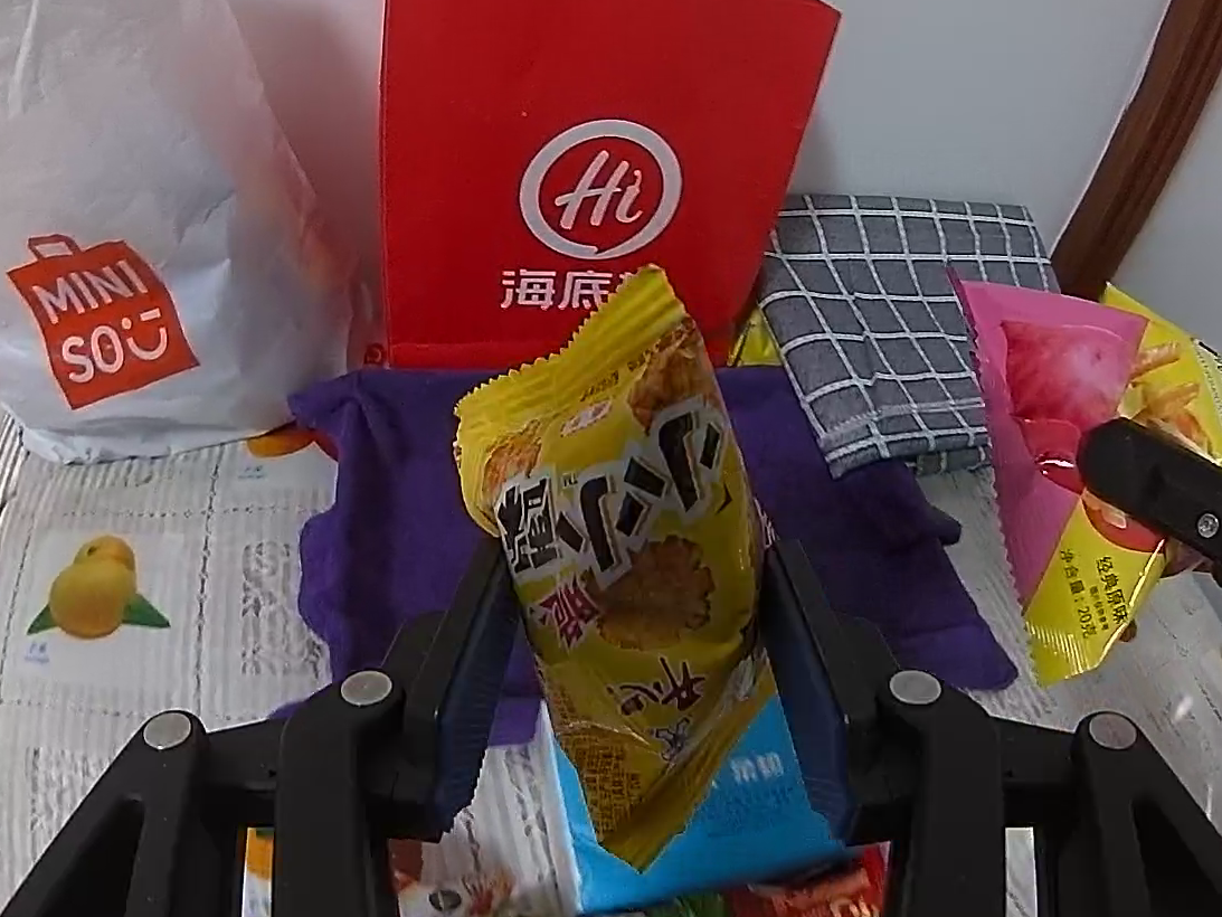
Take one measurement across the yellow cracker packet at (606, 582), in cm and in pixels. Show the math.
Actual size ≈ 3.7 cm
Edges: (524, 615), (756, 524)
Apparent size = √((756 - 524)² + (615 - 524)²) = 249 px
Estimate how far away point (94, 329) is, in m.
0.268
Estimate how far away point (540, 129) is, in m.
0.311
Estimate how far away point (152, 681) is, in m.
0.247
